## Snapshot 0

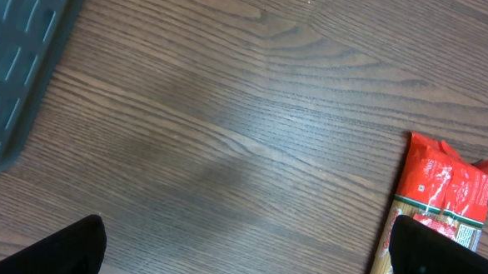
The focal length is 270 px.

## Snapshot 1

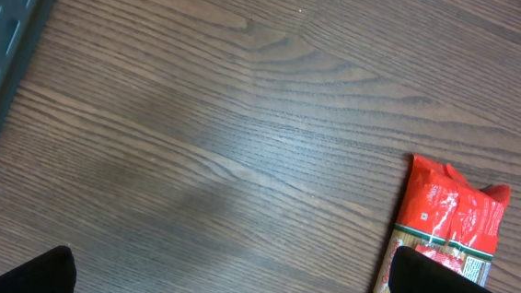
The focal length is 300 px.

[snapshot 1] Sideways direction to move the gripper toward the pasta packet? right
